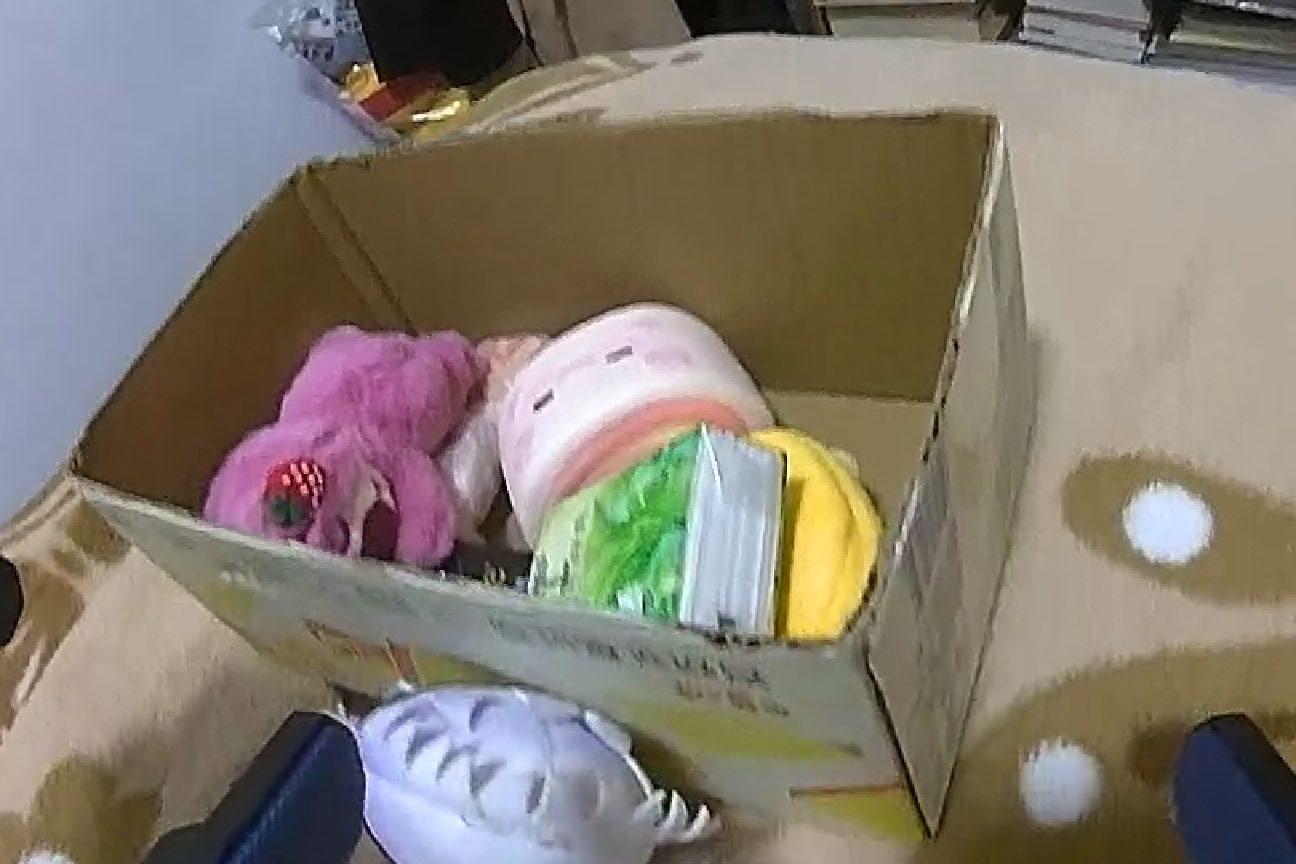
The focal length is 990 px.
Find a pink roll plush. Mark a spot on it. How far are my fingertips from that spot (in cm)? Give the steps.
Where the fingertips would meet: at (777, 713), depth: about 12.9 cm
Pink roll plush: at (615, 381), depth: about 26.7 cm
Forward = object depth - fingertip depth = 26.7 - 12.9 = 13.8 cm
Right of the fingertips: about -4.3 cm
Down from the fingertips: about -5.3 cm
Straight-line distance = sqrt(forward^2 + right^2 + down^2) = sqrt(13.8^2 + (-4.3)^2 + (-5.3)^2) = 15.4 cm
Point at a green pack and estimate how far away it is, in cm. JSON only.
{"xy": [639, 533], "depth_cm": 20.1}
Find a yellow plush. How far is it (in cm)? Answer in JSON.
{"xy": [831, 525], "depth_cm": 21.9}
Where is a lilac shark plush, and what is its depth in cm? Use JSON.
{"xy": [503, 797], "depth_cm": 16.6}
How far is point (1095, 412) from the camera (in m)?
0.302
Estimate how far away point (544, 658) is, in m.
0.185
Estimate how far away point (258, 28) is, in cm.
108.7
